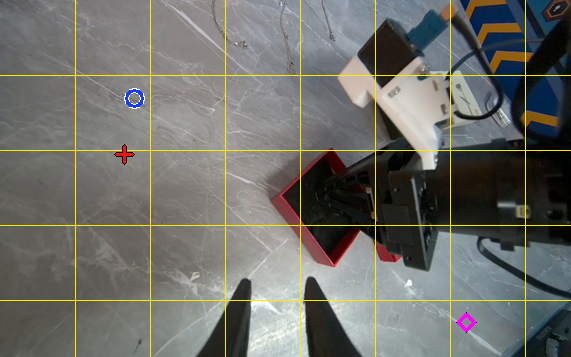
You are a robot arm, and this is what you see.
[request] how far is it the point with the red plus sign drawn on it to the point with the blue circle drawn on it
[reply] Roughly 5.3 cm.
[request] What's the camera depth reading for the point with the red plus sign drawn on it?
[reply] Roughly 17.7 cm.
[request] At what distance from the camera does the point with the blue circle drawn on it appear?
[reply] Roughly 19.1 cm.
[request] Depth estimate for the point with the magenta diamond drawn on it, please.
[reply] Roughly 26.4 cm.
